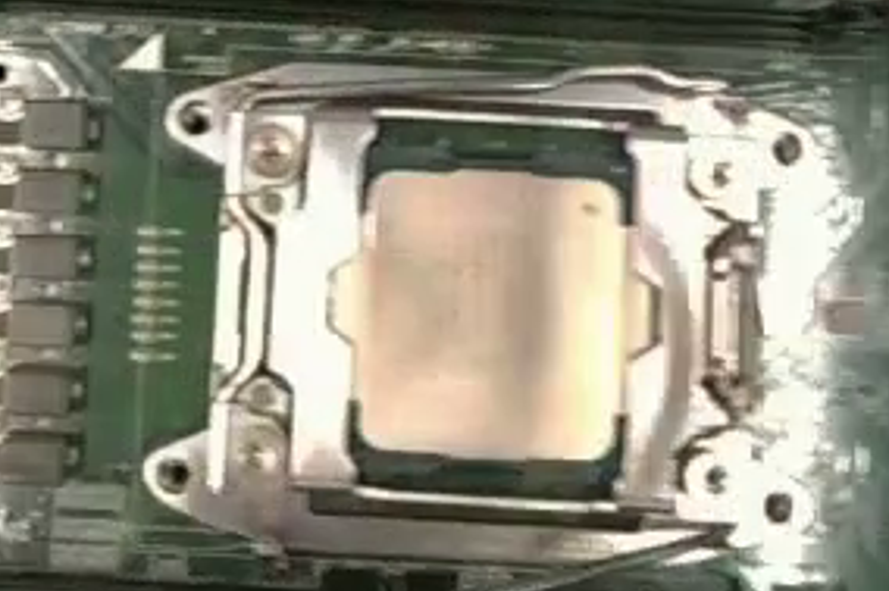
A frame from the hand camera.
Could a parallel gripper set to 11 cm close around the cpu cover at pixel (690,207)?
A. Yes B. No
A
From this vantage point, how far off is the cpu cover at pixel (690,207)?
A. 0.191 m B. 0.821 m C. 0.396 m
A
